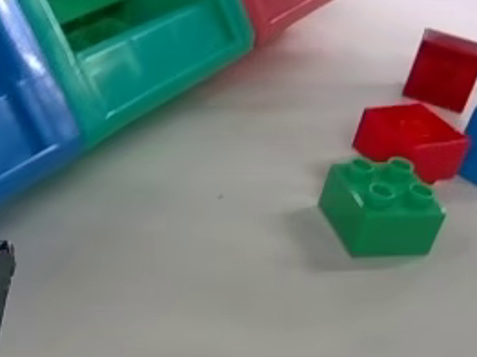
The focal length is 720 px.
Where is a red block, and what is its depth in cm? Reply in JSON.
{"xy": [410, 132], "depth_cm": 28.9}
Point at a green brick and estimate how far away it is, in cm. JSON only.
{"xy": [381, 212], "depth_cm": 24.1}
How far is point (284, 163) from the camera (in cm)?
29.7
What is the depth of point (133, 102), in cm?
24.2
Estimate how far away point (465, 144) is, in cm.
29.1
